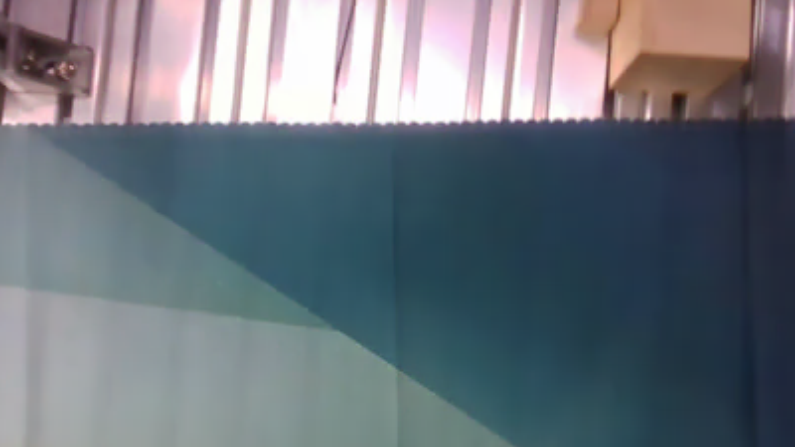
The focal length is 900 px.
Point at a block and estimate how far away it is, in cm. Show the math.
Location: (682, 30)
Edge pixels: (613, 45), (750, 45)
Size in the image = 750 − 613 = 137 px
Real size ≈ 7.2 cm
Distance = focal length × real size ÷ size in the image = 900 × 7.2 ÷ 137 = 47.3 cm
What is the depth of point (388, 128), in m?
0.53
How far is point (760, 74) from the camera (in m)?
0.53
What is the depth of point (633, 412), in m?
0.52
